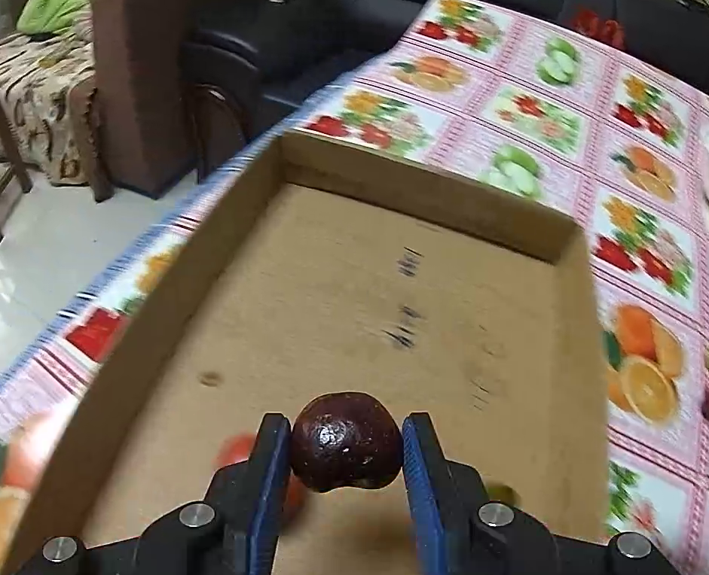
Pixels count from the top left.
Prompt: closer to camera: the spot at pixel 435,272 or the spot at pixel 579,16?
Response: Closer: the spot at pixel 435,272

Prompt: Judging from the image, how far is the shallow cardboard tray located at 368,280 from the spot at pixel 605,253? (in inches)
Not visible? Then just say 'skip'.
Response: About 7.4 inches.

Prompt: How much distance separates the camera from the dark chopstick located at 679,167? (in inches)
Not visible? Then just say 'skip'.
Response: skip

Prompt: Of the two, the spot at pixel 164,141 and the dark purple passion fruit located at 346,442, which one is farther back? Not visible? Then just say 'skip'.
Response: The spot at pixel 164,141 is more distant.

